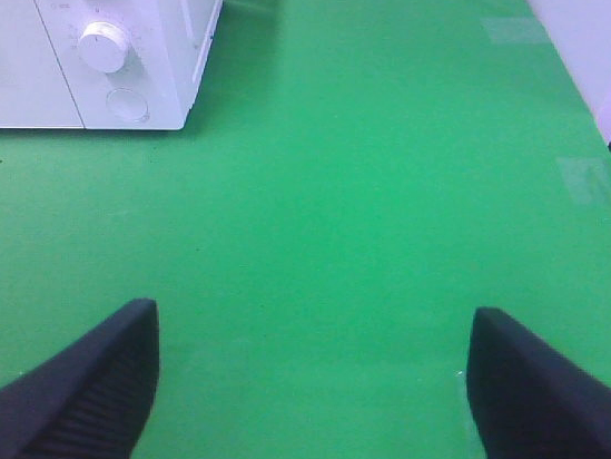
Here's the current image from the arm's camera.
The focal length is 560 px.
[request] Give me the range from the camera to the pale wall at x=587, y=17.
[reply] 55.5cm
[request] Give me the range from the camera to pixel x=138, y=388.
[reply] 11.0cm
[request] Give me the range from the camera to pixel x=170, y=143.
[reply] 51.9cm
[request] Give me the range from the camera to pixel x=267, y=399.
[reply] 36.6cm
